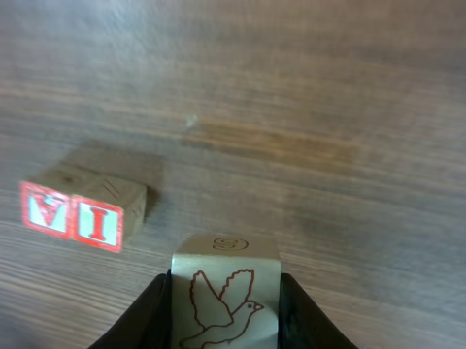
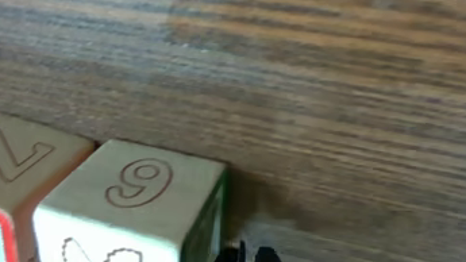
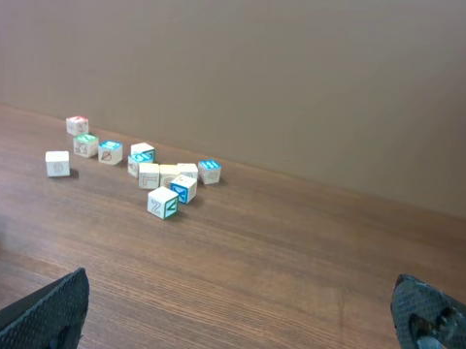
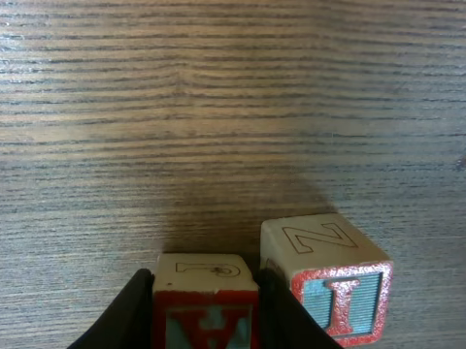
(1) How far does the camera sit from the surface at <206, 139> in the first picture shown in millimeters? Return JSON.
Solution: {"result_mm": 169}
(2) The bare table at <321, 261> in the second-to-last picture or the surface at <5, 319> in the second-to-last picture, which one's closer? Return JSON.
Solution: {"result": "surface at <5, 319> in the second-to-last picture"}
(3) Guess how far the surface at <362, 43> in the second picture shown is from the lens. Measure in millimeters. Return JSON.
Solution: {"result_mm": 81}
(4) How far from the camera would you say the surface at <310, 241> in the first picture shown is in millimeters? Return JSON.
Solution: {"result_mm": 182}
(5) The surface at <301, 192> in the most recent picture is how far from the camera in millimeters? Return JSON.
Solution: {"result_mm": 113}
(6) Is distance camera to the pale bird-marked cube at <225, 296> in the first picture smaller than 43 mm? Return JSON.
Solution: {"result": false}
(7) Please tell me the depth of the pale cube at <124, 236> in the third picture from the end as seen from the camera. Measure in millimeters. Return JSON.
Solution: {"result_mm": 83}
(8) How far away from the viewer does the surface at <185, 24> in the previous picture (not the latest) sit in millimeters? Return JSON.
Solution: {"result_mm": 570}
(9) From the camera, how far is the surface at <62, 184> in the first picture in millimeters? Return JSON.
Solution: {"result_mm": 167}
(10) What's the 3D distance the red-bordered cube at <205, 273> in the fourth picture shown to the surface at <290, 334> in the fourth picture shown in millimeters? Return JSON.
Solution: {"result_mm": 36}
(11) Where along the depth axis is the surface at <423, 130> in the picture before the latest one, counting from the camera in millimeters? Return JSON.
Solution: {"result_mm": 549}
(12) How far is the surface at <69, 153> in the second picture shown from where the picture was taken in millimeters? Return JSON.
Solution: {"result_mm": 104}
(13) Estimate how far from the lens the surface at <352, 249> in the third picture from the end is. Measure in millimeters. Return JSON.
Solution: {"result_mm": 104}
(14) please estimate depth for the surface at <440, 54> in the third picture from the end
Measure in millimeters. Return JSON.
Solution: {"result_mm": 77}
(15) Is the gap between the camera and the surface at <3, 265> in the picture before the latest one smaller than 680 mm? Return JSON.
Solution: {"result": true}
